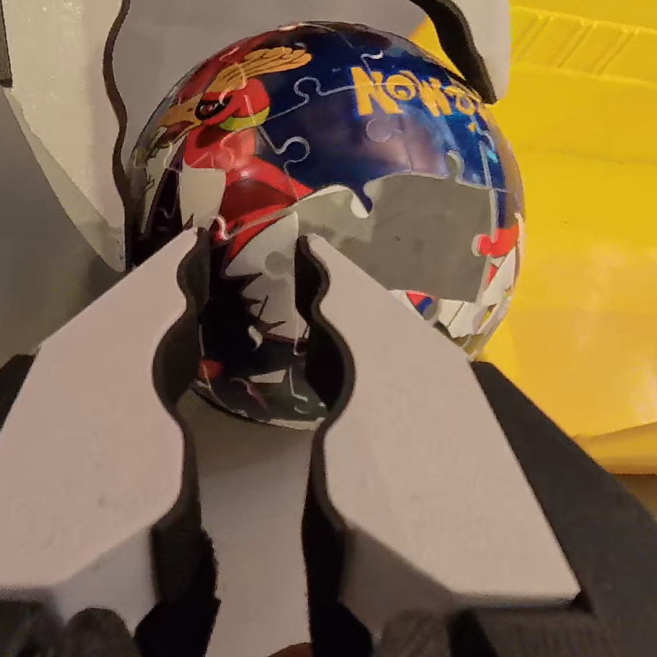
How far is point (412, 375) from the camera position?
9.4 cm

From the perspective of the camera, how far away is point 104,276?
250 mm

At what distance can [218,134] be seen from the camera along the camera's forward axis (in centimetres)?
15.0

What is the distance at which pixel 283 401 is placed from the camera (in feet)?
0.56

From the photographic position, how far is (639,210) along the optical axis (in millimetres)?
370

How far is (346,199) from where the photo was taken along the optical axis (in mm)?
146

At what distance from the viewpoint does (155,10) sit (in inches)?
13.28

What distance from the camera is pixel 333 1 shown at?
1.288 feet

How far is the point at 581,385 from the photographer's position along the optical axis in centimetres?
30.1
